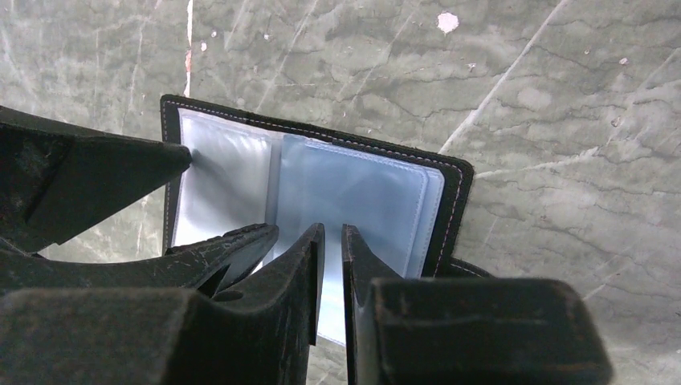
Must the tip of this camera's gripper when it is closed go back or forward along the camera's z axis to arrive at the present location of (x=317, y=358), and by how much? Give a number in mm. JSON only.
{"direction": "forward", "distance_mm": 43}

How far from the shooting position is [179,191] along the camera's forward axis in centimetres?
19.2

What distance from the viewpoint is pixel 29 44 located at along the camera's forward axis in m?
0.214

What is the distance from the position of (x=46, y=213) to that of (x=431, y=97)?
155mm

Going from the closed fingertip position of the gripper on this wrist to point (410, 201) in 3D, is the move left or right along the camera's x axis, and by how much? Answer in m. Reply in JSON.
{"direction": "right", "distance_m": 0.031}

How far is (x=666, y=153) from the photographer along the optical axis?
0.353ft

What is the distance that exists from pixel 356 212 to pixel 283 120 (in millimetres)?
52

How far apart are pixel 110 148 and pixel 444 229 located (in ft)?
0.452

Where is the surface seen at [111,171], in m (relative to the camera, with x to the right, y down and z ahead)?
(-0.099, -0.008, 0.145)

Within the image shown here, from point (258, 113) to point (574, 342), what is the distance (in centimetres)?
15.3

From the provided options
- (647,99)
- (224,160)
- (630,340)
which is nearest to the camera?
(647,99)

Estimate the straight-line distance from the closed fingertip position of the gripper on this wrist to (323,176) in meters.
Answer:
0.025

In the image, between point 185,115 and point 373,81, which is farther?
point 185,115

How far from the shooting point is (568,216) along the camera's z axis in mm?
123

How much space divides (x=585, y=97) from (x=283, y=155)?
0.115m

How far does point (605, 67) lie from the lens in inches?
4.23

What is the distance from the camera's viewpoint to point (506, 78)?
0.119 m

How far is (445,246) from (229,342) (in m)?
0.110

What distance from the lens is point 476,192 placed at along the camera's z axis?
133mm

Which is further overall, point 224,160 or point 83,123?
point 83,123

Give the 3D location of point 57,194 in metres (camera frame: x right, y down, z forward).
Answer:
(-0.111, 0.001, 0.132)

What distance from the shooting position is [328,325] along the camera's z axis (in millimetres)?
181

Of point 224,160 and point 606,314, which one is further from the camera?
point 224,160

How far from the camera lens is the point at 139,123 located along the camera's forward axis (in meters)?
0.196

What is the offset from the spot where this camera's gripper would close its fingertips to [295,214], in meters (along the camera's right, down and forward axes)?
(-0.018, -0.008, 0.011)

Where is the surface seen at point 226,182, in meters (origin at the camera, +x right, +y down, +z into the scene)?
(-0.060, -0.004, 0.173)

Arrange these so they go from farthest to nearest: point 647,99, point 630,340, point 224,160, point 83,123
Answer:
point 83,123 → point 224,160 → point 630,340 → point 647,99
